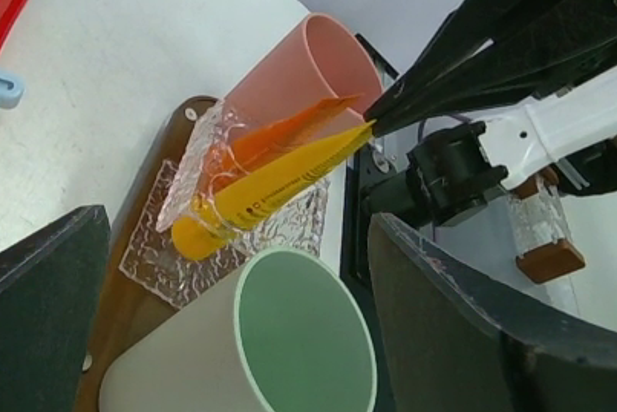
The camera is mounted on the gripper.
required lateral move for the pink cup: right
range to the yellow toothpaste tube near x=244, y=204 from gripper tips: 18 cm
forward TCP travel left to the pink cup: 21 cm
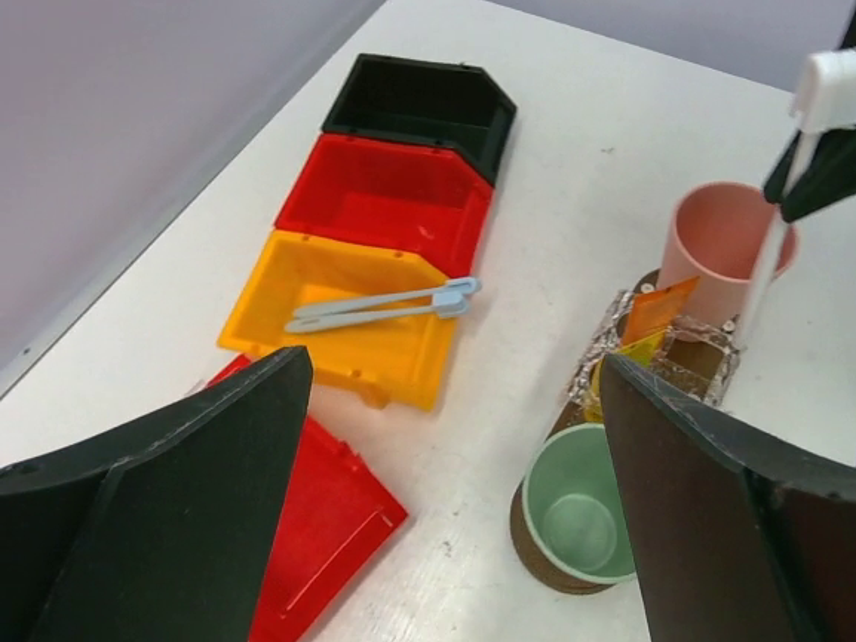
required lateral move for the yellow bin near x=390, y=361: left
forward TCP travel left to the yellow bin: 21 cm
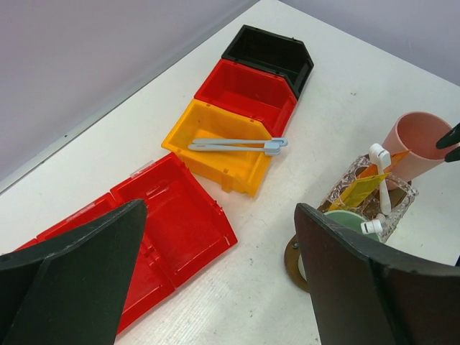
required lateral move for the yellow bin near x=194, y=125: left
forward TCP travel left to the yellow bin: 35 cm
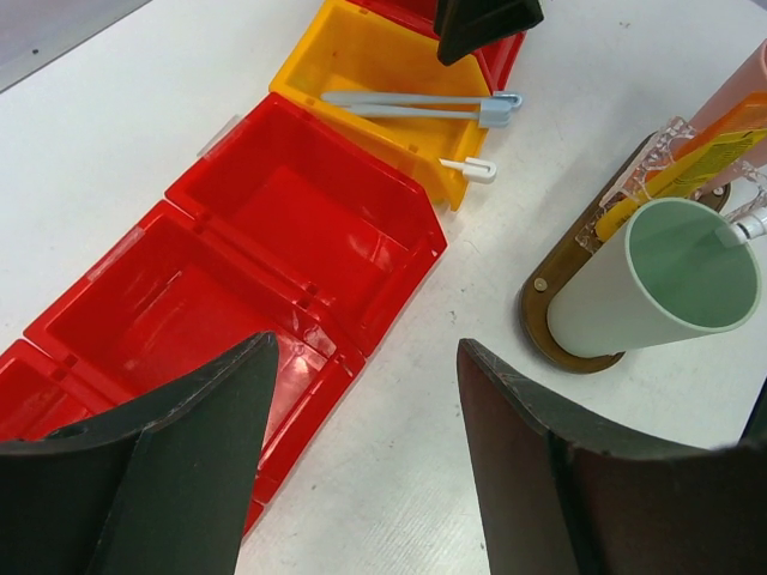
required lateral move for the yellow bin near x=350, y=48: left
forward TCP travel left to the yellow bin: 37 cm
